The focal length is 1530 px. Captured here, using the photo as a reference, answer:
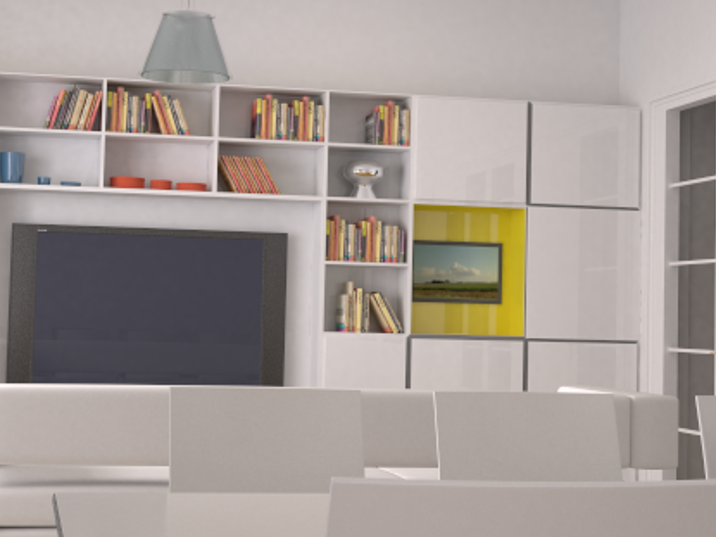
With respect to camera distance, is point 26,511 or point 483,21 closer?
point 26,511

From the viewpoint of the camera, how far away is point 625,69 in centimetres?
995

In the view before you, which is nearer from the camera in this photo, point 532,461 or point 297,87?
point 532,461

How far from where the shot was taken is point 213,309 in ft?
30.4

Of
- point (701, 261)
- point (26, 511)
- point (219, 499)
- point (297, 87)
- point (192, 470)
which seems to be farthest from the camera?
point (297, 87)

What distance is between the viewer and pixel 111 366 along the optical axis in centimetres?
912

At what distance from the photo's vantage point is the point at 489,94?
32.3ft

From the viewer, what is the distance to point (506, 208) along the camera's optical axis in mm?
9510

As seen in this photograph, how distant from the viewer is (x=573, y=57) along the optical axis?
998cm

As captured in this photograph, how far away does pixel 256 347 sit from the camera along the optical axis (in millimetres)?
9311

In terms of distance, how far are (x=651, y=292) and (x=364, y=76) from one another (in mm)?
2233

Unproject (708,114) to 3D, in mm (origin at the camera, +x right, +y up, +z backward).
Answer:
(2189, 962, -9589)

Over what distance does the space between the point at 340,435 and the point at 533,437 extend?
50 cm

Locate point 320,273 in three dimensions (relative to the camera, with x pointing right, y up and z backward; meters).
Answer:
(-0.23, -0.03, -9.22)

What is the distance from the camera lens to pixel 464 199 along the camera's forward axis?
9390 millimetres

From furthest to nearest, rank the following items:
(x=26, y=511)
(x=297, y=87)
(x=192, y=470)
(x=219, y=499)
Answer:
(x=297, y=87) → (x=26, y=511) → (x=192, y=470) → (x=219, y=499)

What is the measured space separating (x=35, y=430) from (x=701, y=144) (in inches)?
224

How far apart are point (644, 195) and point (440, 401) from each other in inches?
237

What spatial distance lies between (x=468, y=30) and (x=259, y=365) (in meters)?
2.55

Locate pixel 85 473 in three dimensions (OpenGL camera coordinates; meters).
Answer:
(-0.97, -0.73, -5.47)

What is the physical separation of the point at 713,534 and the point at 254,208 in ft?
25.3

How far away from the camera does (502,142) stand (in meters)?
9.46
